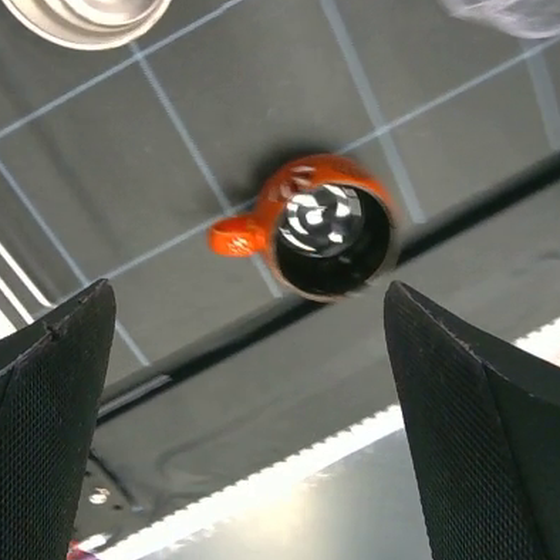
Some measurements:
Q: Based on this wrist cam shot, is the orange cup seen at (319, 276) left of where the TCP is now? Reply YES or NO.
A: NO
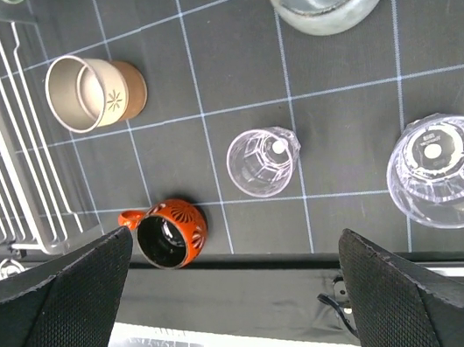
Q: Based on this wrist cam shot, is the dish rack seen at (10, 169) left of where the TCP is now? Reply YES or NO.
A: YES
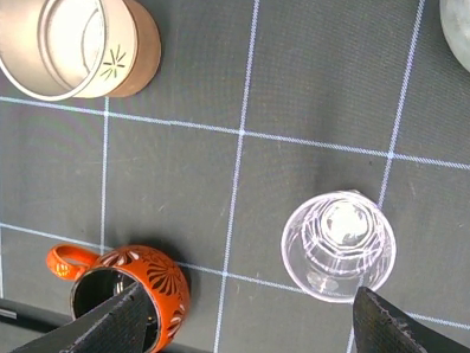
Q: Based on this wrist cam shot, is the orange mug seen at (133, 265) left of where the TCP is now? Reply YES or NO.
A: YES
